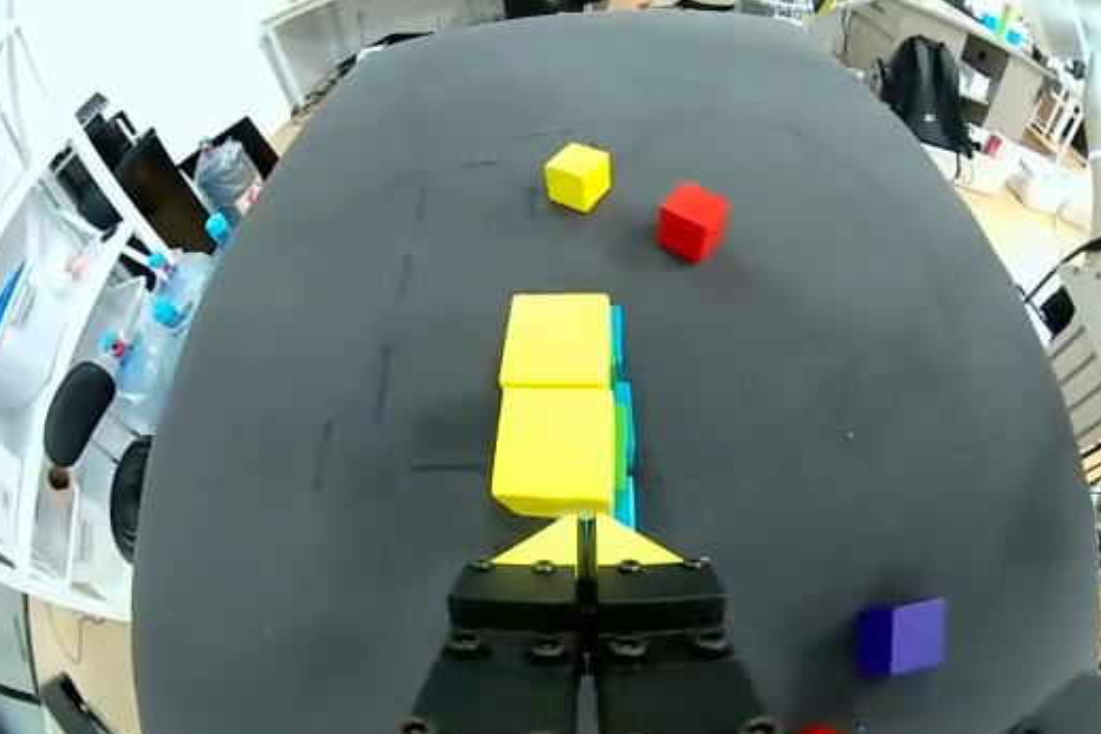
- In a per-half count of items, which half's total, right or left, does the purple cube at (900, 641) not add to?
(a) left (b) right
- a
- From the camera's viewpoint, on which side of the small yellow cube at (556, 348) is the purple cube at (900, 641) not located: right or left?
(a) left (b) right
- a
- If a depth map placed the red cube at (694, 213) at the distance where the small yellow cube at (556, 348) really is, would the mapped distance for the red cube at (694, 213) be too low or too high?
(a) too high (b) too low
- b
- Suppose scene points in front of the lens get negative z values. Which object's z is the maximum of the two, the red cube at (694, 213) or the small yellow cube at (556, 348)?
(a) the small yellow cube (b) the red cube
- a
